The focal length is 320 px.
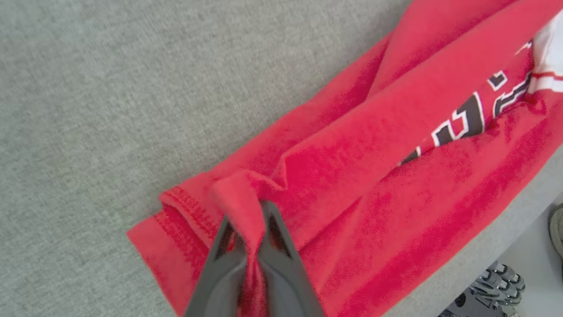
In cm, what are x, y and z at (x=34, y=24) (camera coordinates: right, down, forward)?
(-9.3, -5.1, 10.9)

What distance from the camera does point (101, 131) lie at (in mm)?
114

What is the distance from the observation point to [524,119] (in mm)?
220

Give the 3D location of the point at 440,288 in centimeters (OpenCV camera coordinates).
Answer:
(10.7, 8.9, 22.6)

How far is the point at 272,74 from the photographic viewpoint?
0.465ft

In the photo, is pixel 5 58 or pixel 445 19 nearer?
pixel 5 58

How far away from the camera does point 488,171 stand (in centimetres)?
20.5

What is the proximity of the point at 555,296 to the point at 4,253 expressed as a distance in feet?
3.617

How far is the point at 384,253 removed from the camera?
6.69 inches

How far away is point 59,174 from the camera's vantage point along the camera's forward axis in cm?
10.8

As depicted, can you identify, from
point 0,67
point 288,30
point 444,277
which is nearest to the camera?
point 0,67

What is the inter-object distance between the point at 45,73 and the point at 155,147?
4.9cm

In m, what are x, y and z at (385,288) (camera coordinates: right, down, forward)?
(0.054, 0.068, 0.172)

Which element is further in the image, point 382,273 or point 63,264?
point 382,273

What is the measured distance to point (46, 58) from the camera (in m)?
0.109

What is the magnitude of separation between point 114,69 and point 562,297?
112.1 cm

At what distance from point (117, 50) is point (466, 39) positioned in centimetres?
16.2

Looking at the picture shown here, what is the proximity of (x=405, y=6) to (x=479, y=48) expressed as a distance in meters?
0.043

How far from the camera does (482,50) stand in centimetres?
16.8

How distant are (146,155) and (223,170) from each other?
0.104ft

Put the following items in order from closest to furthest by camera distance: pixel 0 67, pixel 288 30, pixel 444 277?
1. pixel 0 67
2. pixel 288 30
3. pixel 444 277

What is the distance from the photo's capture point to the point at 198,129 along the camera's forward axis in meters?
0.128

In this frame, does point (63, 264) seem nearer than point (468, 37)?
Yes
